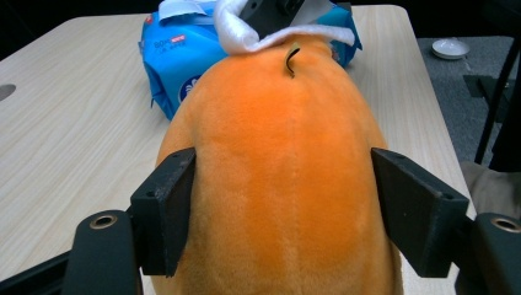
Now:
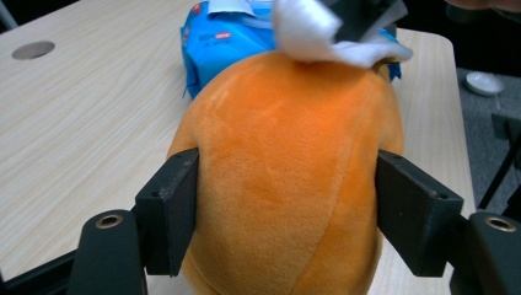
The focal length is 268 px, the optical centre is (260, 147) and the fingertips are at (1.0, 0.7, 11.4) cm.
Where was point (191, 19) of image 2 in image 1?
[145, 30]
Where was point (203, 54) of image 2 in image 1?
[162, 60]
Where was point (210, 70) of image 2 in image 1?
[173, 75]
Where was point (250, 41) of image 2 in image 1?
[206, 38]
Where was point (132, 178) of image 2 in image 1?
[113, 198]
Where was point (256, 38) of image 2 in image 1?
[211, 35]
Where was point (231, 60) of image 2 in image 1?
[191, 61]
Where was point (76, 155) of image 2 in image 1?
[53, 187]
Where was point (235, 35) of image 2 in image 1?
[190, 35]
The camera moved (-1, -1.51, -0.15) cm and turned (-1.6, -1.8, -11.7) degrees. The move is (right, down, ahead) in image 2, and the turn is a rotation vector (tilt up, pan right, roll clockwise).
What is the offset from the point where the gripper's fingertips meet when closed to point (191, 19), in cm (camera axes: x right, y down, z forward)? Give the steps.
Same point in image 1: (145, 30)
Lens distortion: small
Corrected for the turn = (145, 30) rotated by (1.6, 1.8, 11.7) degrees = (180, 2)
Parallax in y = 2 - 19 = -17 px
Pixels from centre = 2 - 147 = -145 px
Depth = (focal length × move down - pixels from centre × move ahead) / parallax = (268 × (-1.51) - (-145) × (-0.15)) / (-17) = (-404.68 - 21.75) / (-17) = -426.43 / (-17) = 25.1 cm
Right of the camera ≈ -6.6 cm
Down from the camera ≈ -12.2 cm
From the fingertips = (right, down, depth) - fingertips = (-6.6, -12.2, 25.1) - (1.0, 0.7, 11.4) = (-7.6, -12.9, 13.7) cm
Would the fingertips close on that exact spot? no
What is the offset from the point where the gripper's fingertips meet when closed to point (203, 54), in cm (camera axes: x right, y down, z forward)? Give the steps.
Same point in image 1: (162, 60)
Lens distortion: small
Corrected for the turn = (162, 60) rotated by (1.6, 1.8, 11.7) degrees = (191, 35)
Parallax in y = 35 - 54 = -19 px
Pixels from centre = 35 - 147 = -112 px
Depth = (focal length × move down - pixels from centre × move ahead) / parallax = (268 × (-1.51) - (-112) × (-0.15)) / (-19) = (-404.68 - 16.8) / (-19) = -421.48 / (-19) = 22.2 cm
Right of the camera = (x - centre x) × depth / focal length = (203 - 260) × 22.2 / 268 = -4.7 cm
Down from the camera = (y - centre y) × depth / focal length = (54 - 147) × 22.2 / 268 = -7.7 cm
From the fingertips = (right, down, depth) - fingertips = (-4.7, -7.7, 22.2) - (1.0, 0.7, 11.4) = (-5.7, -8.4, 10.8) cm
Would the fingertips close on that exact spot? no
